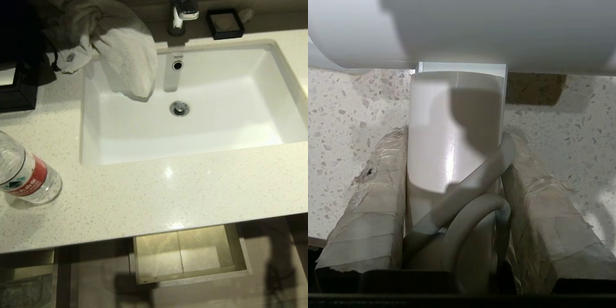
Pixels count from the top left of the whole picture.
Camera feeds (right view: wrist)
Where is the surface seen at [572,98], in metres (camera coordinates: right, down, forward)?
(0.068, -0.035, 0.183)

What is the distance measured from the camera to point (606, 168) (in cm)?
19.6

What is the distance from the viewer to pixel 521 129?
189 mm

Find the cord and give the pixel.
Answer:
(471, 192)

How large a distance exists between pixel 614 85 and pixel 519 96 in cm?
5.7

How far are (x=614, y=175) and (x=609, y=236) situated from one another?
1.84 inches

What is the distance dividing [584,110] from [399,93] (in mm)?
119

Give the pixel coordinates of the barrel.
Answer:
[464, 29]

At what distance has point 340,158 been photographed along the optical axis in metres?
0.190

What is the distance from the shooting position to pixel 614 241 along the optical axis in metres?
0.212

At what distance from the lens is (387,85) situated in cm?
17.7

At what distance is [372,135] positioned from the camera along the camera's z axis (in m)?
0.186

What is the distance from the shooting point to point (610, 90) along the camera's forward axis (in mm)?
181

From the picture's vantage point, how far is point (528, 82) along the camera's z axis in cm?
18.1

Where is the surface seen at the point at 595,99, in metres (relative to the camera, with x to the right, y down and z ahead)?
(0.082, -0.034, 0.183)
